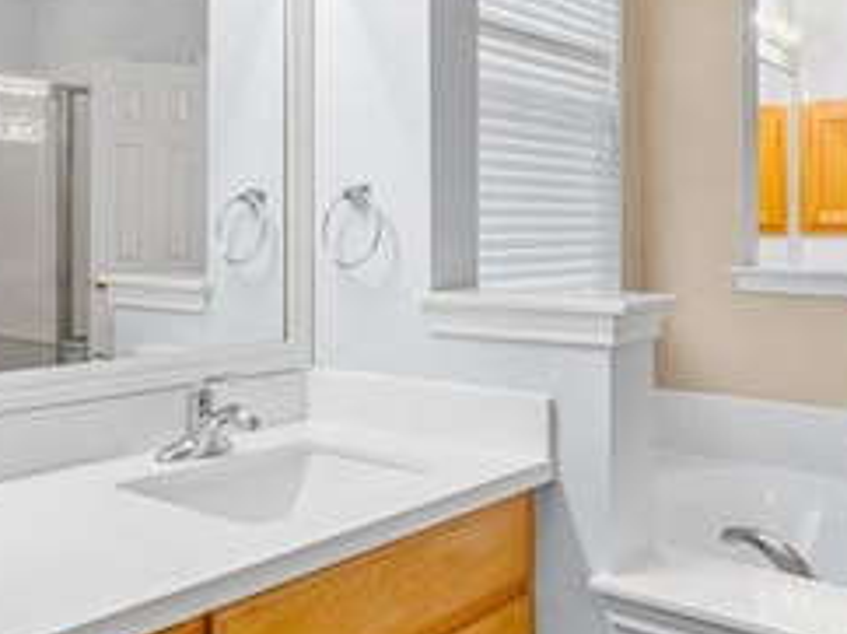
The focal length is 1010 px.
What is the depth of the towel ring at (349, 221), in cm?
198.1
